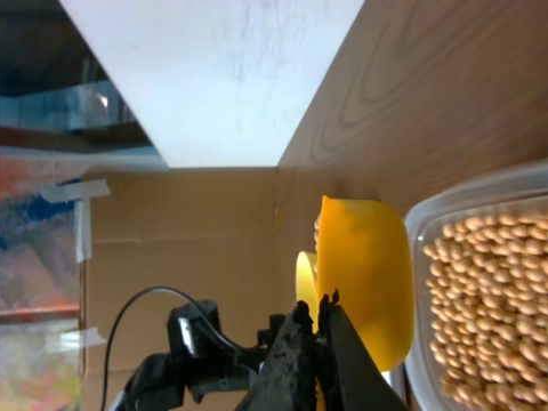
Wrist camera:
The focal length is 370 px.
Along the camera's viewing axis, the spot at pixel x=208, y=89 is 68.3 cm out.
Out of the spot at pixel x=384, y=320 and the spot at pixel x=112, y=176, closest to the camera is the spot at pixel x=384, y=320.
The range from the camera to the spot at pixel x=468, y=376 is 16.9 cm.
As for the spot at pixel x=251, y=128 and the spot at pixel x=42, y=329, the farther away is the spot at pixel x=42, y=329.
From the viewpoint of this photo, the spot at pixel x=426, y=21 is 30.5 cm away.
